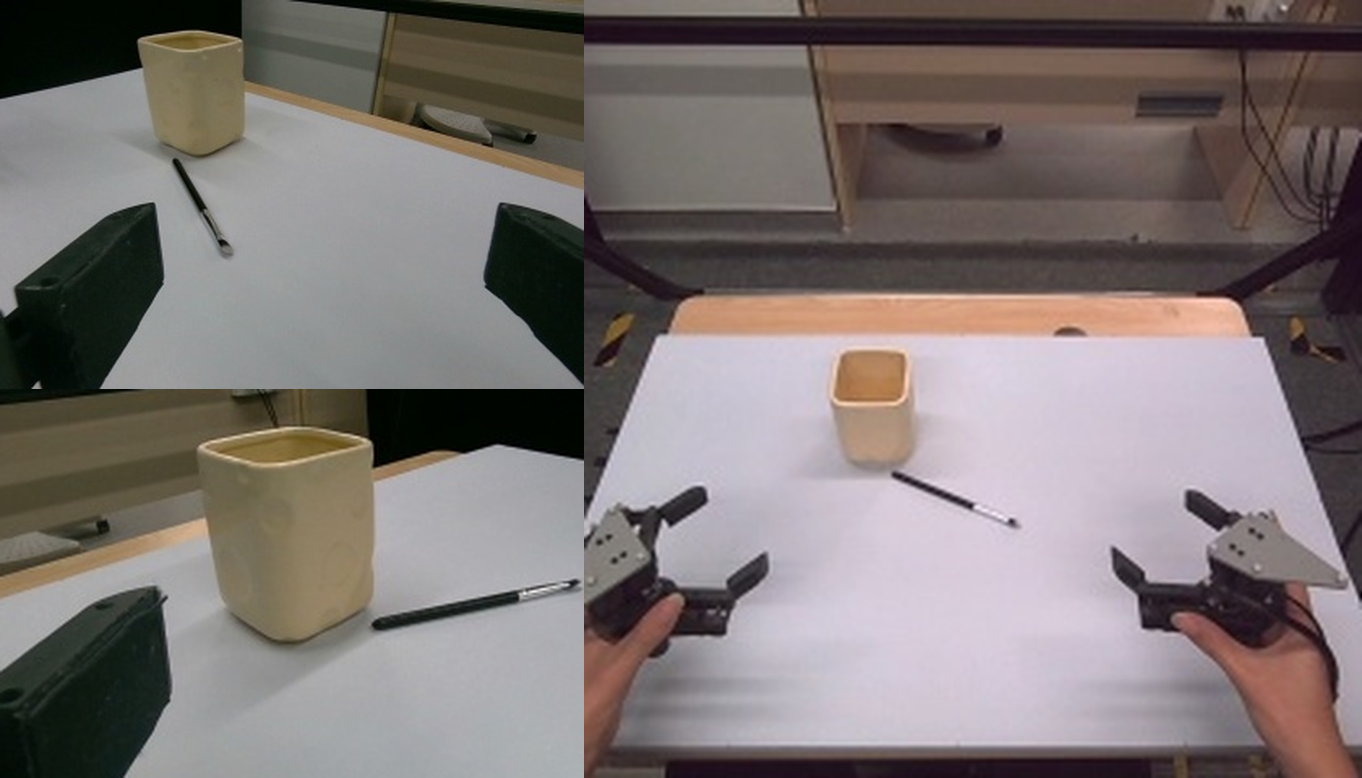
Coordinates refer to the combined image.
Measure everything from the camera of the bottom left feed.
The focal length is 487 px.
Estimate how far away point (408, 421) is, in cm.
157.3
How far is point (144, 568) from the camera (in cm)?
39.0
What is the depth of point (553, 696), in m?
0.24
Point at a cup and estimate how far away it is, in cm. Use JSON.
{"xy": [289, 531], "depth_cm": 24.9}
